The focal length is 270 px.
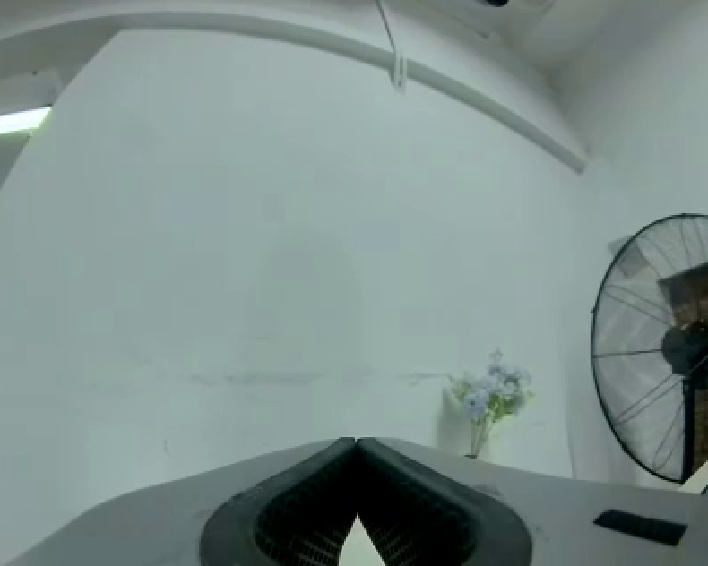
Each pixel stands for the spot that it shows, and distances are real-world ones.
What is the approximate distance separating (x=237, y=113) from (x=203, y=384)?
620 mm

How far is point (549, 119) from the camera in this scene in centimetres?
121.9

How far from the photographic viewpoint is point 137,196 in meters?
0.442

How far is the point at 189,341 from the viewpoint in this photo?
395 millimetres

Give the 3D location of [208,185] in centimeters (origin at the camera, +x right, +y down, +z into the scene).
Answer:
(-29.2, -20.3, 49.9)

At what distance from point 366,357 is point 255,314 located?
0.707ft

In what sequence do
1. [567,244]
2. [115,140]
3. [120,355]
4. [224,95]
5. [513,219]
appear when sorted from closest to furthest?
[120,355], [115,140], [224,95], [513,219], [567,244]

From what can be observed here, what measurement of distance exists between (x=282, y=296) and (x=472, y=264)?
47.5 cm

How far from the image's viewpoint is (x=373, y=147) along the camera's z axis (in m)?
0.688

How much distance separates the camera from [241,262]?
471 mm

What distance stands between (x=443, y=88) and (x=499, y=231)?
66.3 centimetres

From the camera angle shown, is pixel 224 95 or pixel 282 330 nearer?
pixel 282 330

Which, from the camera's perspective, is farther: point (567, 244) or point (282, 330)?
point (567, 244)

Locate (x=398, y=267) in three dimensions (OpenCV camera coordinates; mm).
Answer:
(96, -33, 579)

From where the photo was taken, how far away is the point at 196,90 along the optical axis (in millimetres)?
575

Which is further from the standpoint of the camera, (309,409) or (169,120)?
(169,120)

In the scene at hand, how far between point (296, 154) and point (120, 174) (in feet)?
1.267

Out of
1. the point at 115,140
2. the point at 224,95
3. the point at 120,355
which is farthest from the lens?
the point at 224,95

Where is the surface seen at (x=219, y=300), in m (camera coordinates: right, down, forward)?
(-0.231, 0.027, 0.435)

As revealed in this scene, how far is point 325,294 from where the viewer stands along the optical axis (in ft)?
1.651

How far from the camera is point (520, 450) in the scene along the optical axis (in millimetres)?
525

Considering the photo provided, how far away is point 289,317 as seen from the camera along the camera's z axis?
466 millimetres

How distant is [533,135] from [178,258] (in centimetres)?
150.7
